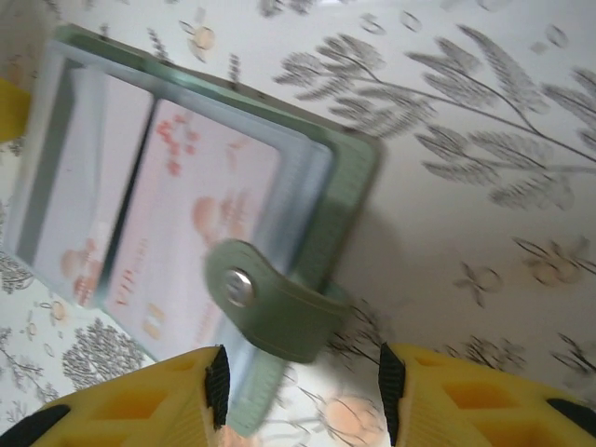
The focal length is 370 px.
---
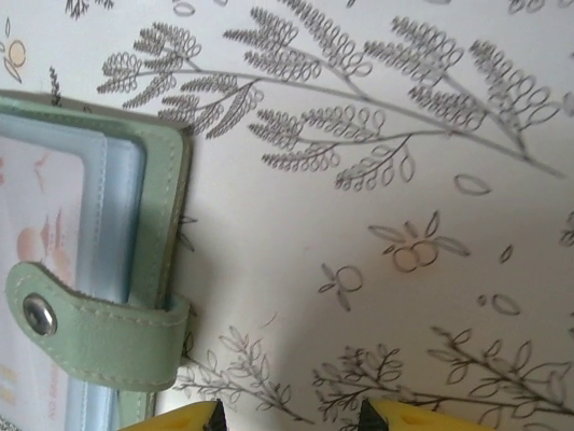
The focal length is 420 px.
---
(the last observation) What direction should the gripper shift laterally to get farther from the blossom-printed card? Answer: right
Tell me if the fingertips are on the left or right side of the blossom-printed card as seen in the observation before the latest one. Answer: right
